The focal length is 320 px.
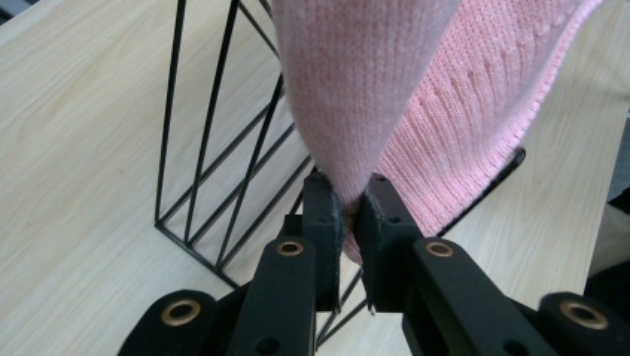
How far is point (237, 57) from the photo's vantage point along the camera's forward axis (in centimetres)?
33.7

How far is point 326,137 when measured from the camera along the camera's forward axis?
8.5cm

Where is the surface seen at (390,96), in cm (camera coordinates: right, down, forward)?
(1.7, -1.9, 7.4)

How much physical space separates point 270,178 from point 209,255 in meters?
0.08

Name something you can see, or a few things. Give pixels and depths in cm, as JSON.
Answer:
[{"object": "rack", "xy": [216, 170], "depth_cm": 28.9}]

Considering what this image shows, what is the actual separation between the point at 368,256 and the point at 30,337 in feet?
0.89

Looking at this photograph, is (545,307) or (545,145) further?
(545,145)

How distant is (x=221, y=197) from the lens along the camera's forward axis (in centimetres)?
28.0

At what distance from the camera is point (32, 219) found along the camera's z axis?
0.835ft

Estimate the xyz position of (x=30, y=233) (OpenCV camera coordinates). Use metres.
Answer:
(-0.224, 0.043, 0.251)

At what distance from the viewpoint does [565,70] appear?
0.39 m

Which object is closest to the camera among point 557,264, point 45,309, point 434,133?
point 434,133

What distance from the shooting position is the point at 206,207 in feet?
0.90

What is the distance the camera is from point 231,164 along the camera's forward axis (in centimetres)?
29.2

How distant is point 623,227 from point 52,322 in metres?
0.65

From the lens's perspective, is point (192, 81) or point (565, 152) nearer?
point (192, 81)

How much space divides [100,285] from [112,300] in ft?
0.05

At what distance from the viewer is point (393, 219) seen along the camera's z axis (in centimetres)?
8.3
